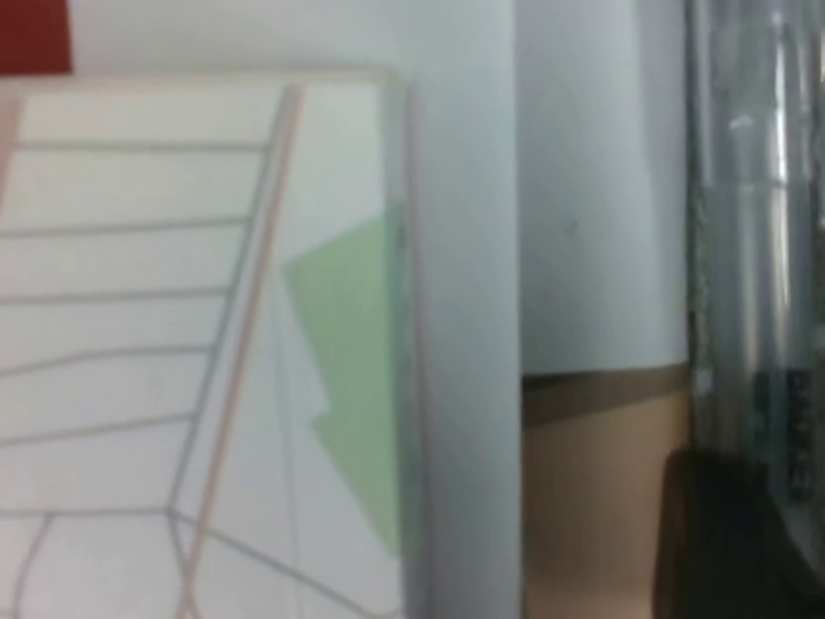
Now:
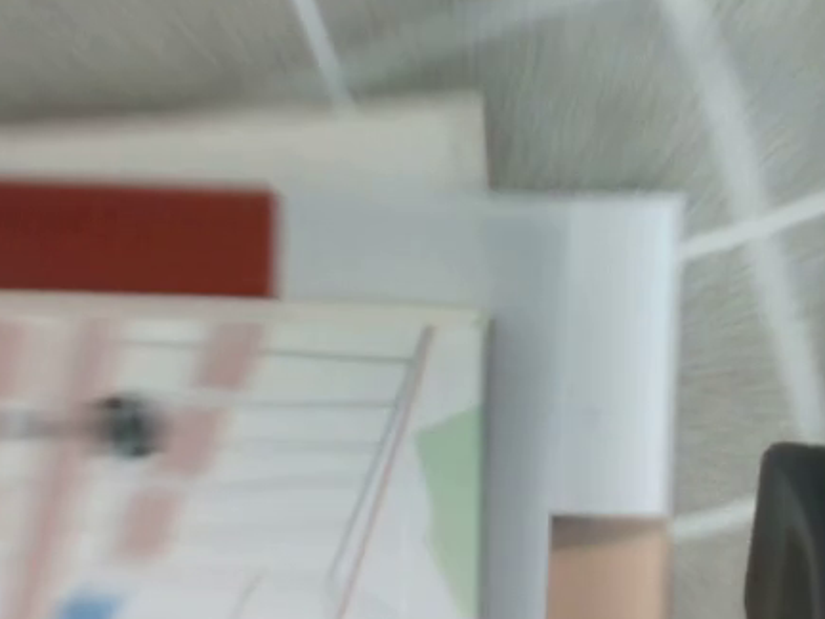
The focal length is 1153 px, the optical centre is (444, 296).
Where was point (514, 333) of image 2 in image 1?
[435, 97]
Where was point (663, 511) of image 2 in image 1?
[679, 358]
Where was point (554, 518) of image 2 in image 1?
[524, 382]
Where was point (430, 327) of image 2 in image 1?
[294, 89]
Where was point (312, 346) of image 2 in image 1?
[100, 133]
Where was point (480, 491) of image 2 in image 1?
[398, 348]
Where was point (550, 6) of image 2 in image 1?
out of view
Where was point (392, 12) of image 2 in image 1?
out of view
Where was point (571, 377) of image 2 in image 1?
[537, 177]
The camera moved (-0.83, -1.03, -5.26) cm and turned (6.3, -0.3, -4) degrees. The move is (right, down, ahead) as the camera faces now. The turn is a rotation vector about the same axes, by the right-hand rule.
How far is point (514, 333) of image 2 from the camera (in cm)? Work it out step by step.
In image 1: (435, 97)
Lens distortion: small
Without the rotation = (435, 97) rotated by (-6.3, 0.3, 4) degrees = (450, 226)
Parallax in y = 226 − 333 = -107 px
Pixels from centre = 226 − 296 = -70 px
Depth = (focal length × move down − pixels from centre × move ahead) / parallax = (1153 × (-1.03) − (-70) × (-5.26)) / (-107) = (-1187.59 − 368.2) / (-107) = -1555.79 / (-107) = 14.5 cm
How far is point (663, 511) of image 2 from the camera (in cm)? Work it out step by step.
In image 1: (679, 358)
Lens distortion: small
Without the rotation = (679, 358) rotated by (-6.3, 0.3, 4) degrees = (679, 503)
Parallax in x = 679 − 663 = 16 px
Pixels from centre = 679 − 444 = 235 px
Depth = (focal length × move right − pixels from centre × move ahead) / parallax = (1153 × (-0.83) − 235 × (-5.26)) / 16 = (-956.99 − (-1236.1)) / 16 = 279.11 / 16 = 17.4 cm
